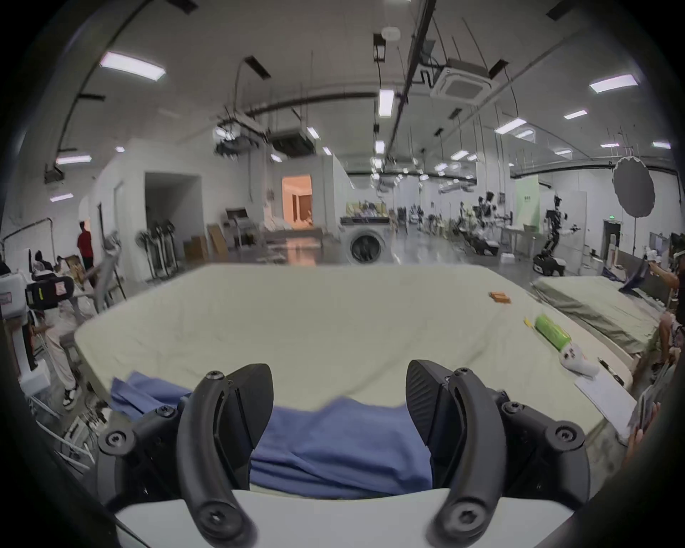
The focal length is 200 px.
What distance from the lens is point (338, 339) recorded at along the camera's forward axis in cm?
51.6

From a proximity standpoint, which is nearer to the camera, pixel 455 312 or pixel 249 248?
pixel 455 312

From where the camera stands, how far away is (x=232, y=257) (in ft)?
15.61

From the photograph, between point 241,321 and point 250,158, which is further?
point 250,158

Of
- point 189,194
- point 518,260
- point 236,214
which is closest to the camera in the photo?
point 518,260

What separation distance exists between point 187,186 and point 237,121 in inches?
94.76

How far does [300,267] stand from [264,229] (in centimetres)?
149.7

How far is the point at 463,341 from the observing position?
1.496 ft

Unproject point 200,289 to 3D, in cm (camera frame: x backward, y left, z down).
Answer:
(-86.9, 72.4, 7.6)

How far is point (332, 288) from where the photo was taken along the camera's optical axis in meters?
0.88

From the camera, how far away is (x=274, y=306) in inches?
27.95

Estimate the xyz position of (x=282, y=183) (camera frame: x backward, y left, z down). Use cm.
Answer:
(-693.1, 226.2, -343.5)

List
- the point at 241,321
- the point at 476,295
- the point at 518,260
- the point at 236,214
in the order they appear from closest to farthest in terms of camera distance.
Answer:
the point at 241,321 → the point at 476,295 → the point at 518,260 → the point at 236,214

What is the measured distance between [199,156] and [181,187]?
3.731 ft

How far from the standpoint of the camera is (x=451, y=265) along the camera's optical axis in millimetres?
1159

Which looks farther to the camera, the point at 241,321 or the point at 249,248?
the point at 249,248

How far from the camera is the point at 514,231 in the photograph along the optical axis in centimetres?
377.4

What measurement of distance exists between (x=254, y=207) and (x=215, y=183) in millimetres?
1755

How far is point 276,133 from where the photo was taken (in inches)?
200.53

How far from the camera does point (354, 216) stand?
2.30 meters

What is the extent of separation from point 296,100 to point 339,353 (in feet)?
18.42

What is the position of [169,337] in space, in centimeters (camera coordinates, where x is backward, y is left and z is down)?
(-46.5, 54.5, 19.8)

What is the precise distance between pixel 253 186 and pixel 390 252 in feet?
20.29
